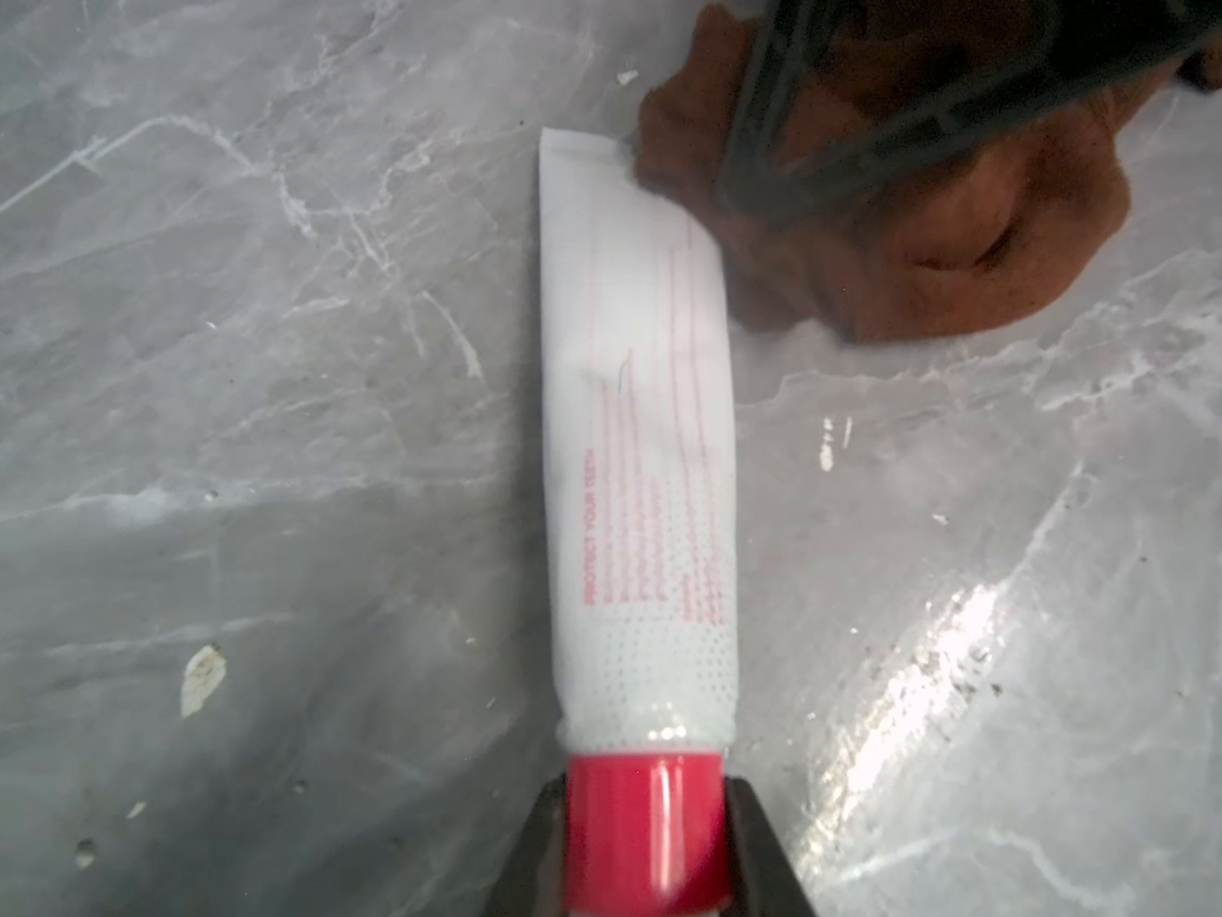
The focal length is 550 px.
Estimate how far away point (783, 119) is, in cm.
11.2
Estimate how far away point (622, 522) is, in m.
0.103
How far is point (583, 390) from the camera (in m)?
0.117
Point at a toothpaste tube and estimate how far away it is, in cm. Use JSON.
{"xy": [636, 427], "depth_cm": 11.3}
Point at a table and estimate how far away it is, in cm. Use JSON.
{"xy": [235, 427], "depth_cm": 13.2}
